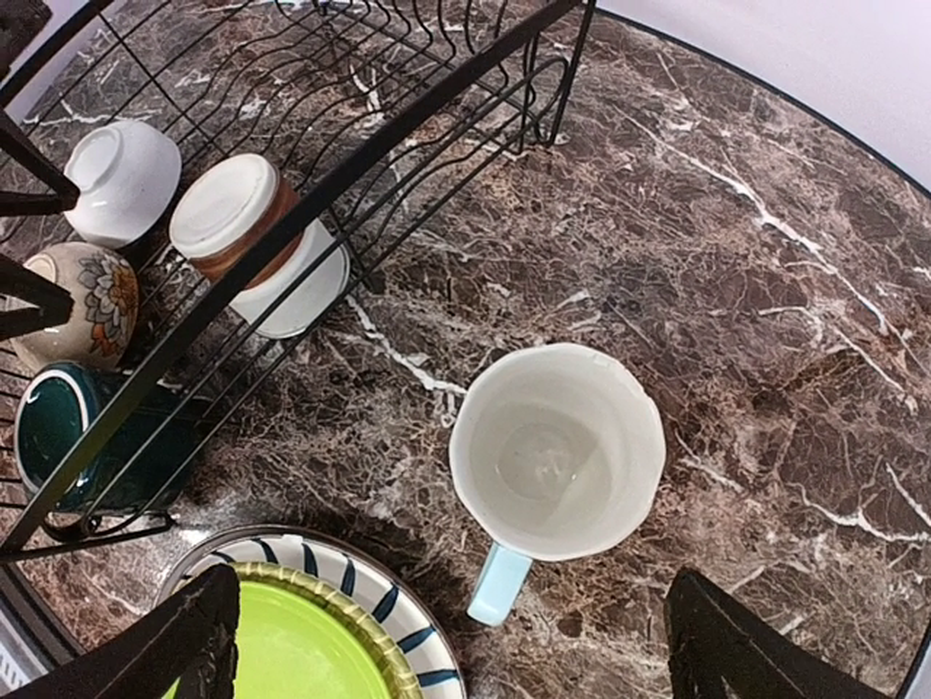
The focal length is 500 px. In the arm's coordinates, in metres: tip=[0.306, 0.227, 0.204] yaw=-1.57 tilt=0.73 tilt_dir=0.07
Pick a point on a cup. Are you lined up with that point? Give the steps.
Cup: at (557, 444)
Spot straight below the gripper: (476, 531)
Error right in the picture: about 0.047 m
Error up in the picture: about 0.049 m
Picture right, in the arm's axes = (cos(yaw), sin(yaw)) = (cos(-1.57), sin(-1.57)) = (0.001, -1.000)
Picture up, in the arm's axes = (-sin(yaw), cos(yaw)) = (1.000, 0.001)
Move = error right * picture right + error up * picture up = 0.047 * (0.001, -1.000) + 0.049 * (1.000, 0.001) = (0.049, -0.047) m
Target = tip + move = (0.306, 0.227) + (0.049, -0.047) = (0.355, 0.180) m
Length of the move = sqrt(0.049^2 + (-0.047)^2) = 0.068 m
Lined up (within 0.02 m)? 0.068 >= 0.02, so no
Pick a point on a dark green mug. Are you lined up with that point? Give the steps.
Dark green mug: at (69, 393)
Spot straight below the gripper: (476, 531)
Error right in the picture: about -0.205 m
Error up in the picture: about 0.060 m
Picture right, in the arm's axes = (cos(yaw), sin(yaw)) = (cos(-1.57), sin(-1.57)) = (0.001, -1.000)
Picture up, in the arm's axes = (-sin(yaw), cos(yaw)) = (1.000, 0.001)
Move = error right * picture right + error up * picture up = -0.205 * (0.001, -1.000) + 0.060 * (1.000, 0.001) = (0.060, 0.205) m
Target = tip + move = (0.306, 0.227) + (0.060, 0.205) = (0.366, 0.432) m
Length of the move = sqrt(0.060^2 + 0.205^2) = 0.214 m
Lined up (within 0.02 m)? 0.214 >= 0.02, so no
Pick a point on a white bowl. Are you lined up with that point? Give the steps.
White bowl: at (124, 166)
Spot straight below the gripper: (476, 531)
Error right in the picture: about -0.248 m
Error up in the picture: about 0.235 m
Picture right, in the arm's axes = (cos(yaw), sin(yaw)) = (cos(-1.57), sin(-1.57)) = (0.001, -1.000)
Picture up, in the arm's axes = (-sin(yaw), cos(yaw)) = (1.000, 0.001)
Move = error right * picture right + error up * picture up = -0.248 * (0.001, -1.000) + 0.235 * (1.000, 0.001) = (0.235, 0.248) m
Target = tip + move = (0.306, 0.227) + (0.235, 0.248) = (0.541, 0.475) m
Length of the move = sqrt(0.235^2 + 0.248^2) = 0.342 m
Lined up (within 0.02 m)? 0.342 >= 0.02, so no
